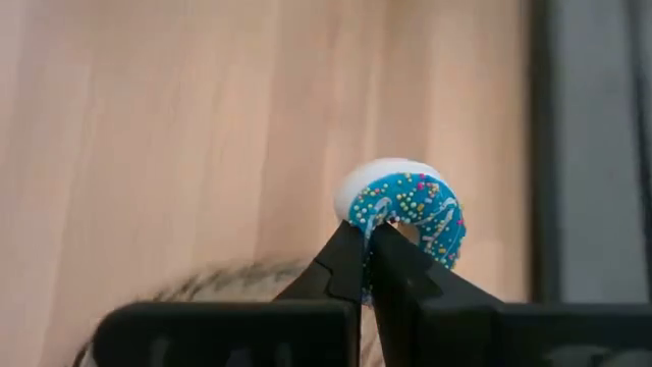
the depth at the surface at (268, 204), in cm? It's roughly 26.7 centimetres from the lens.
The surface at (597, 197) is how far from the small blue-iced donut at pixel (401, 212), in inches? Looks like 13.1 inches.
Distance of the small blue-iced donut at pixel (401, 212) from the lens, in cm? Roughly 10.1 centimetres from the viewpoint.
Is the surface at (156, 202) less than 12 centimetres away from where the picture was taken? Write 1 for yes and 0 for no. 0
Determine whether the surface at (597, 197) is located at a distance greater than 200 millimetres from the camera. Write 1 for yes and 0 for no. 1
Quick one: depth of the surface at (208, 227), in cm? The surface at (208, 227) sits about 25.7 centimetres away.
